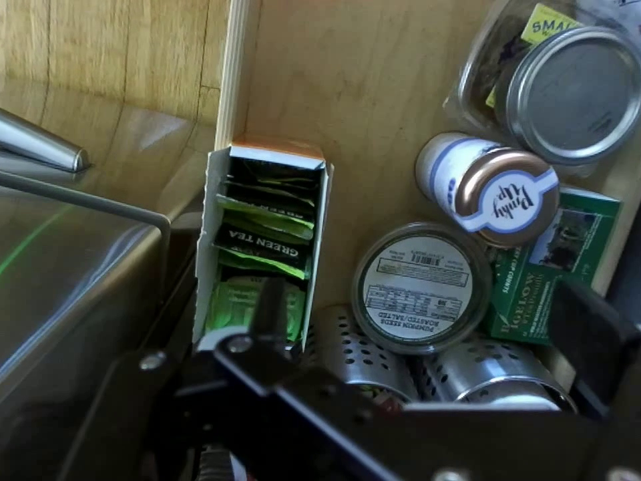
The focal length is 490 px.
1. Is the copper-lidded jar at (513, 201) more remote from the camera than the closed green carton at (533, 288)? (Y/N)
N
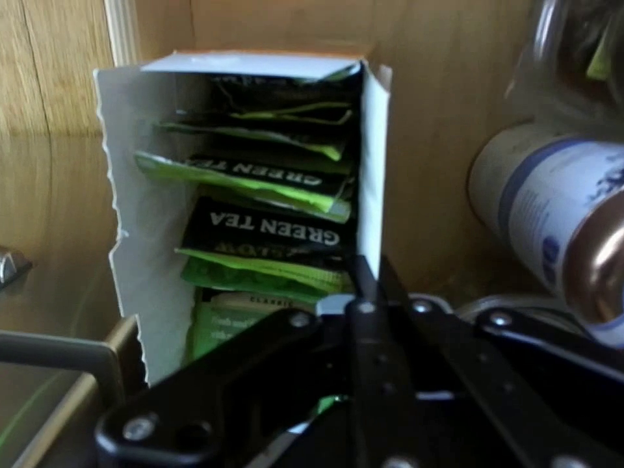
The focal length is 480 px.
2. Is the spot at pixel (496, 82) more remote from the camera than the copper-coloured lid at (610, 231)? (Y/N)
Y
